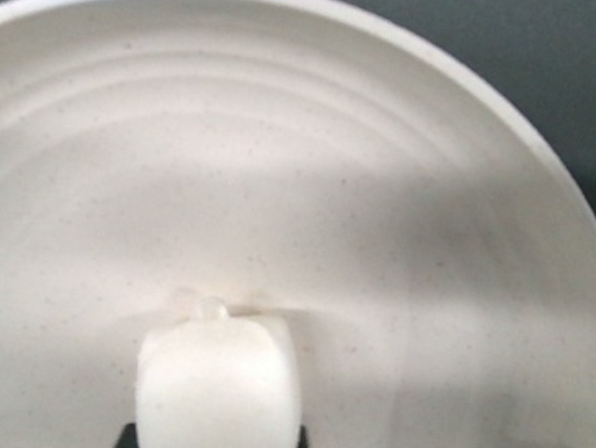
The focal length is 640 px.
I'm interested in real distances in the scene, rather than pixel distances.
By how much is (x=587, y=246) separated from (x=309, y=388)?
0.075m

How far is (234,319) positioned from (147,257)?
26 mm

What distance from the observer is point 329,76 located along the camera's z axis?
0.136 meters

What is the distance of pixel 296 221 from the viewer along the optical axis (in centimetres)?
14.9

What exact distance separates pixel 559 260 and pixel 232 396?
0.079m

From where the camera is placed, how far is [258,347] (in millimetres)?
134

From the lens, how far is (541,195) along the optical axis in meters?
0.140

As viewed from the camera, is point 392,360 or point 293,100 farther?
point 392,360

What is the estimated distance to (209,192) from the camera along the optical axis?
0.146 m

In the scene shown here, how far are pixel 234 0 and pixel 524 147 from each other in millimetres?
66

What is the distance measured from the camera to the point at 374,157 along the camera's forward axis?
14.5 centimetres

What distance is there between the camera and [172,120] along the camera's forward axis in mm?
141

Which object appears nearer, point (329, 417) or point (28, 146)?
point (28, 146)

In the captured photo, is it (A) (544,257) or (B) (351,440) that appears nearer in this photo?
(A) (544,257)

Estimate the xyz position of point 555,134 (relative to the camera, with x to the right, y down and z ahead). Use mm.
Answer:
(60, -21, 153)

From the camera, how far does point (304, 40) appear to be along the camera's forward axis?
5.19 inches

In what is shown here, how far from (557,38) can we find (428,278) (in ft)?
0.201

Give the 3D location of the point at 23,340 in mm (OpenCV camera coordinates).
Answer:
(-69, 30, 154)

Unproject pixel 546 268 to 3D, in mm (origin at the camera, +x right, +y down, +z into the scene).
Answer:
(56, 10, 148)

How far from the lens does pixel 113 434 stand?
168mm

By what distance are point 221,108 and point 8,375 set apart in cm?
8.7
